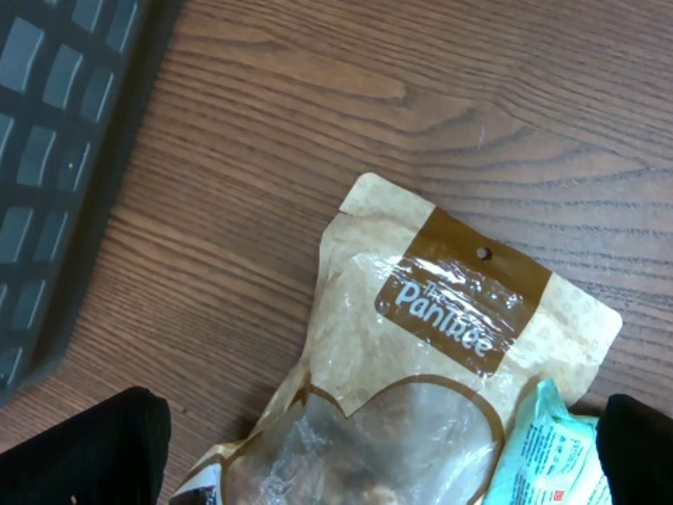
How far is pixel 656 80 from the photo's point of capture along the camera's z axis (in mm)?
216

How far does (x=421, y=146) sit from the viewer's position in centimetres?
24.3

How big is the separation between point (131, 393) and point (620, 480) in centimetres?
9.7

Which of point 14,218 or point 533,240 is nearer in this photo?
point 14,218

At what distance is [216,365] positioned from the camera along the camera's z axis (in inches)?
10.56

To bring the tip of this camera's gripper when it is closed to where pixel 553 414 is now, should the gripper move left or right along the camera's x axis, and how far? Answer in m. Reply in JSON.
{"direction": "right", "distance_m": 0.089}

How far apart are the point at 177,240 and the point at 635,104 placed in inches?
10.27

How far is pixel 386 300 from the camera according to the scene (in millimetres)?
222

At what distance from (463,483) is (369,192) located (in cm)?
15.4

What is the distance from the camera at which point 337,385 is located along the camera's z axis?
8.42 inches

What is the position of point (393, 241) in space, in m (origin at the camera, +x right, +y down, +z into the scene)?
(0.028, -0.005, 0.223)

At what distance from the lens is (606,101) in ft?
0.73

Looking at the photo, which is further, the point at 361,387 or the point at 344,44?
the point at 344,44

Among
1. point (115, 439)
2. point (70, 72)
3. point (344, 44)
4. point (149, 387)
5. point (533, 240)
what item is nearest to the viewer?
point (115, 439)

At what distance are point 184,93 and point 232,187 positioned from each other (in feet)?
0.21

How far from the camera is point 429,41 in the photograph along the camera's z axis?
24.4cm

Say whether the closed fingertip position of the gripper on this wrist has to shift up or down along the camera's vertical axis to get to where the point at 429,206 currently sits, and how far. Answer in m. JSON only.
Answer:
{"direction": "up", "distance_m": 0.058}

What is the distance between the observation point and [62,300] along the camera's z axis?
264mm

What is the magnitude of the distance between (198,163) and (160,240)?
0.05 m

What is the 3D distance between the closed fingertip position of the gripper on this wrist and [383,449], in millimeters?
140

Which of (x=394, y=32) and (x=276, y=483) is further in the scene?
(x=394, y=32)

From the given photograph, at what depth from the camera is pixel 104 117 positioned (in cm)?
23.9

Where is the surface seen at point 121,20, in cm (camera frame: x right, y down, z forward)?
(-10.2, -11.0, 22.5)

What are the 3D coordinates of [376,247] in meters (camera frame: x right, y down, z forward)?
(0.020, -0.002, 0.223)

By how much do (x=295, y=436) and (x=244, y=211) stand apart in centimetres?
12.6

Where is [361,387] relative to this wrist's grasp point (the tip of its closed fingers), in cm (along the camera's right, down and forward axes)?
(0.4, 3.1, 12.2)

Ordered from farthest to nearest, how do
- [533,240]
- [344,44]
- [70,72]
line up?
1. [344,44]
2. [533,240]
3. [70,72]
